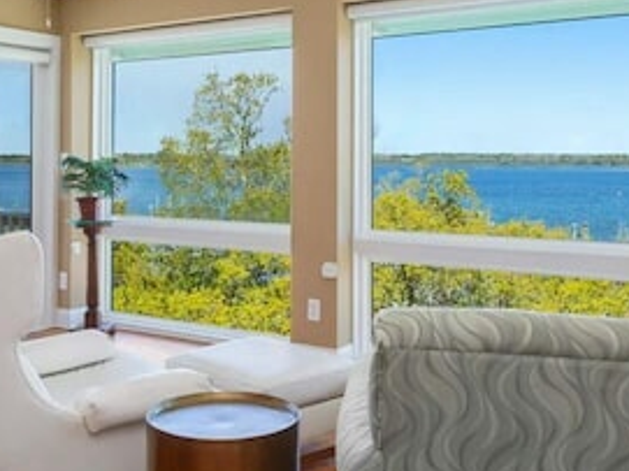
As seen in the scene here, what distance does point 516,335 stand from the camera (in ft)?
6.10

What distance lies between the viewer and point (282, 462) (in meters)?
2.37

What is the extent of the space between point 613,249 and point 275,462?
2.64m

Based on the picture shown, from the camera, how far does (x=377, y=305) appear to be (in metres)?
5.17

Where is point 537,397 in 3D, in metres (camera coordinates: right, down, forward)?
(0.48, 0.34, 1.88)

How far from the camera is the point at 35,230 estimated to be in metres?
6.15

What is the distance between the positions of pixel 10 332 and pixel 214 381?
112 centimetres

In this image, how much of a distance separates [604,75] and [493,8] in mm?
688

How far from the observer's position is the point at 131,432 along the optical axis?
280cm

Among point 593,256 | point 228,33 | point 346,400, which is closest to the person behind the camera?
point 346,400

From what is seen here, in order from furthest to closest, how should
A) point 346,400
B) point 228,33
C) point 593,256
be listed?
point 228,33 > point 593,256 > point 346,400

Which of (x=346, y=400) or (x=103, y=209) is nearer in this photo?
(x=346, y=400)

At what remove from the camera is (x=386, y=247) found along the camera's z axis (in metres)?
5.01

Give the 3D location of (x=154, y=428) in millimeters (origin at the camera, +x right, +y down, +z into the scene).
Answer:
(-441, 522, 2371)

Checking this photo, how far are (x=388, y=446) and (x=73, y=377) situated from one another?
170 cm

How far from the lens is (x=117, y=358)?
354 centimetres

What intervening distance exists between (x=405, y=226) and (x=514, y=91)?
101cm

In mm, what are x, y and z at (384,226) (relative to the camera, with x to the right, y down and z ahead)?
(416, -64, 5124)

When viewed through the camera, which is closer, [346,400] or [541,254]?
[346,400]

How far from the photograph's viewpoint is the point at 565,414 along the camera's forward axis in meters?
1.88

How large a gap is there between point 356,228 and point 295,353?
59.4 inches

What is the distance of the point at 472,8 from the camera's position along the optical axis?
4571 millimetres

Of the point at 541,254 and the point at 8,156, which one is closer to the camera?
the point at 541,254
